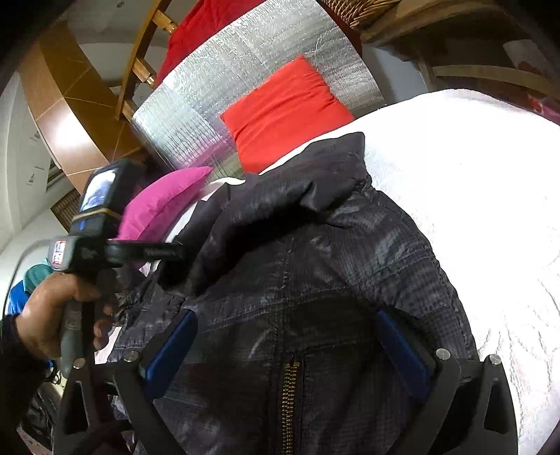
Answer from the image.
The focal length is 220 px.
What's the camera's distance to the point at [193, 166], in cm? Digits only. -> 89.3
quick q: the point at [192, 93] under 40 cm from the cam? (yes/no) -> no
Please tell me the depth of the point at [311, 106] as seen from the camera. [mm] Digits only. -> 550
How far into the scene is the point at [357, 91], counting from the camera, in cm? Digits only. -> 62.7
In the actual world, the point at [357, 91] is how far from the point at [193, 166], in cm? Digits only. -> 77.9
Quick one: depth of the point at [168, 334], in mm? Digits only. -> 84
